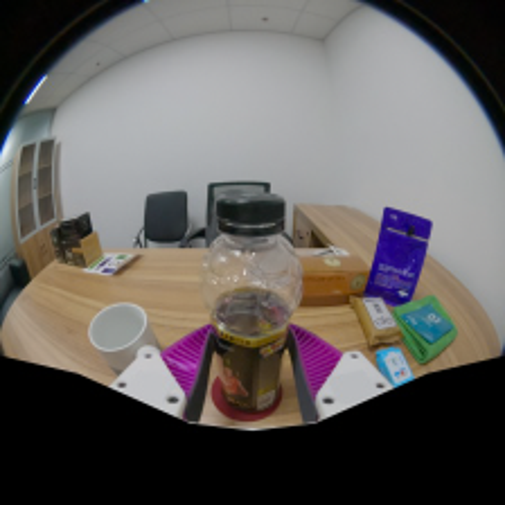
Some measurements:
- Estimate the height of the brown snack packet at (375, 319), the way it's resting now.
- about 34 millimetres
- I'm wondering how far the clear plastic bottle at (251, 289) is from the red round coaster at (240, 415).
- about 189 millimetres
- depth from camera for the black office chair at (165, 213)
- about 1360 millimetres
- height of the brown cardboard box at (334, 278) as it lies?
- about 78 millimetres
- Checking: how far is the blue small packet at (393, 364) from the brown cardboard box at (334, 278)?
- about 193 millimetres
